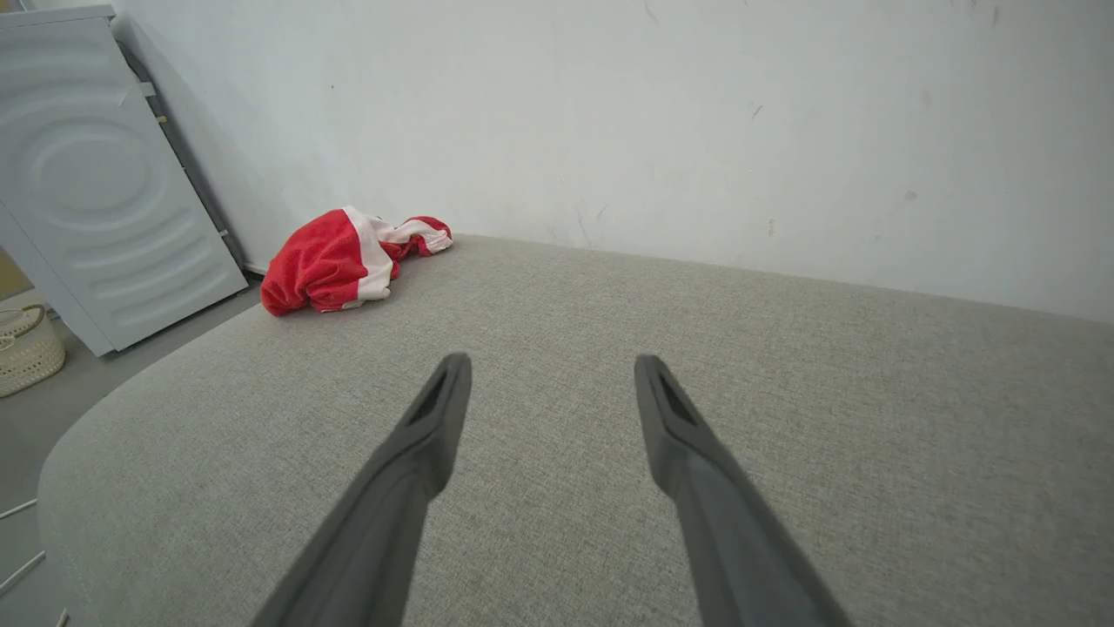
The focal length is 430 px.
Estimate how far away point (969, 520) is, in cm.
17.1
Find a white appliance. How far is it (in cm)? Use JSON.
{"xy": [88, 192], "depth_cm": 121.6}
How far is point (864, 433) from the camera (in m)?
0.215
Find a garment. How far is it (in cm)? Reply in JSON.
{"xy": [339, 259], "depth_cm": 41.9}
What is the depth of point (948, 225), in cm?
41.0
